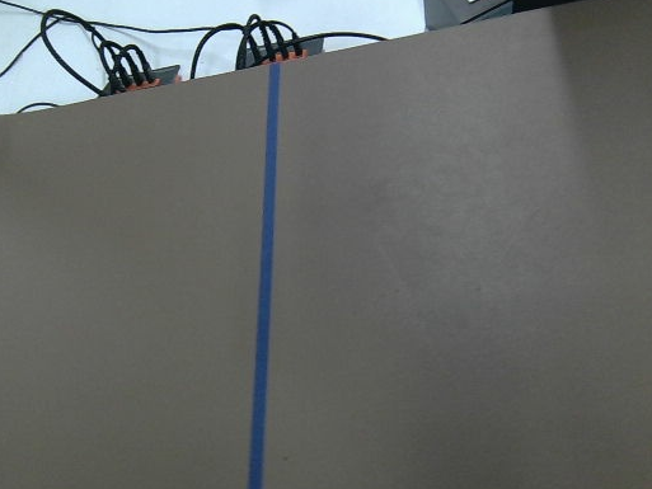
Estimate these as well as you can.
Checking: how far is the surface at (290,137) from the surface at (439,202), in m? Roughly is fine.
Somewhere around 0.14m.
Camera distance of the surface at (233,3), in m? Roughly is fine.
It's roughly 0.73m from the lens.
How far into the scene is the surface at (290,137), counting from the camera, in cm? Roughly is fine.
Estimated at 50cm.
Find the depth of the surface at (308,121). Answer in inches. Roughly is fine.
That's 20in.
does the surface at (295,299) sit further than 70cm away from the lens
no
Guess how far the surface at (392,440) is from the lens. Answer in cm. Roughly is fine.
The depth is 38cm.
